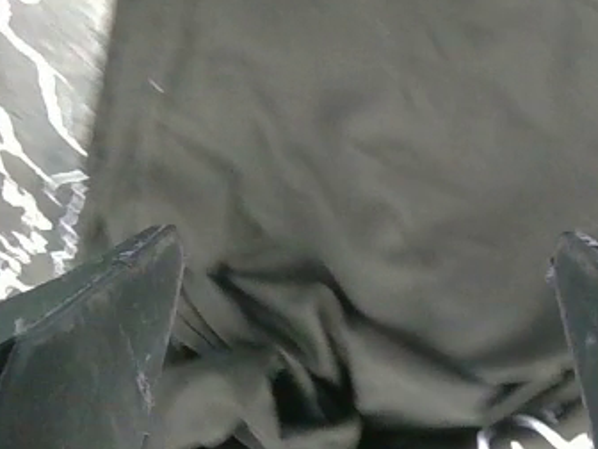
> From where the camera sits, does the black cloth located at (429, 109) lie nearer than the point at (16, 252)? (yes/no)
yes
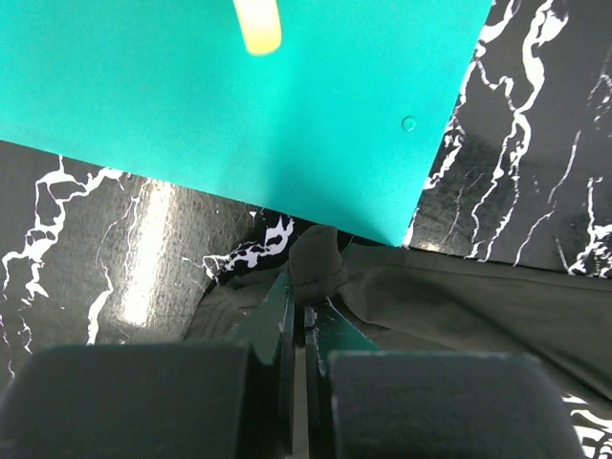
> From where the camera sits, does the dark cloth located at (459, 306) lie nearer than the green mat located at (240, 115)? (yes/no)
no
